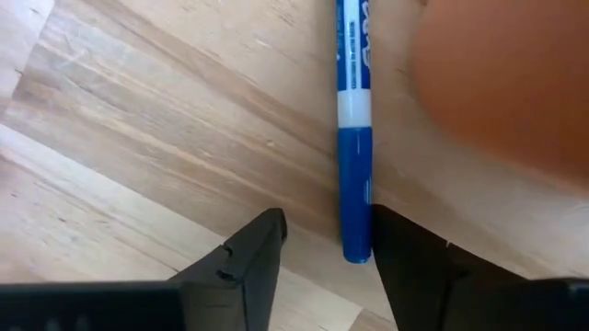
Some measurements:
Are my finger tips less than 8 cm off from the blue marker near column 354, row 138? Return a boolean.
True

